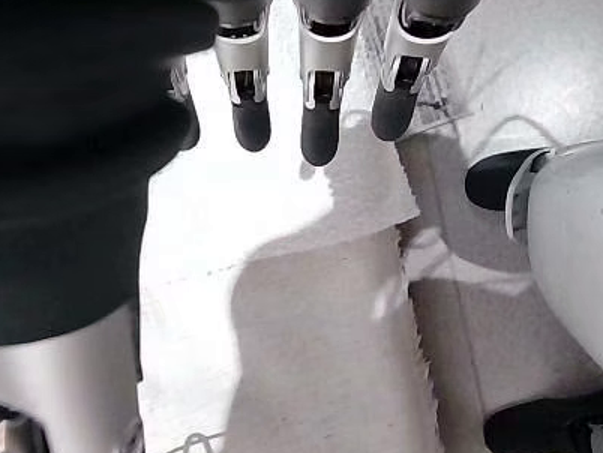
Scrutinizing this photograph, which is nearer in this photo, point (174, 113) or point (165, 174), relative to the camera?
point (174, 113)

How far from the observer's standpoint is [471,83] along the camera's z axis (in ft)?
1.891

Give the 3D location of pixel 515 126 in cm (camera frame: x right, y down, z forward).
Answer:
(24.0, -11.1, 57.8)

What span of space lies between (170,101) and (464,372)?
64.0cm

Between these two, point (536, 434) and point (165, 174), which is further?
point (536, 434)

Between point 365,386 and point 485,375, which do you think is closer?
point 365,386

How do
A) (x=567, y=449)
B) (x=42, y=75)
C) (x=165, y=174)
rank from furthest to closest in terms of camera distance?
(x=567, y=449) → (x=165, y=174) → (x=42, y=75)

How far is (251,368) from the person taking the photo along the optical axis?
0.390m

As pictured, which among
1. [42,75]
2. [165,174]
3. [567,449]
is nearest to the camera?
[42,75]

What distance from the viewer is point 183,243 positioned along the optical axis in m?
0.367

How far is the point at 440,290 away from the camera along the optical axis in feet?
2.015

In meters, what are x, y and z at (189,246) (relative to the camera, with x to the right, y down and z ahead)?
(-0.089, 0.016, 0.370)

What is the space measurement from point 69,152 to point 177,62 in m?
0.020

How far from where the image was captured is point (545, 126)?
0.575m

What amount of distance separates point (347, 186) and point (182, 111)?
34.5cm

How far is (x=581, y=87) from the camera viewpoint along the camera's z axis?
0.566 m

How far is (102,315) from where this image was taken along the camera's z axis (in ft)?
0.219

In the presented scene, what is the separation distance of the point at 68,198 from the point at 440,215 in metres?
0.581

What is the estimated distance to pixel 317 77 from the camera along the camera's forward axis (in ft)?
0.535

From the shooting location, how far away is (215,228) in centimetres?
37.6

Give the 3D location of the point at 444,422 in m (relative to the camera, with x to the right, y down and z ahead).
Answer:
(0.190, 0.262, 0.635)

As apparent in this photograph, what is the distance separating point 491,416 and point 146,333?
48.3 cm

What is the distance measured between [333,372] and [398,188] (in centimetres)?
16.9
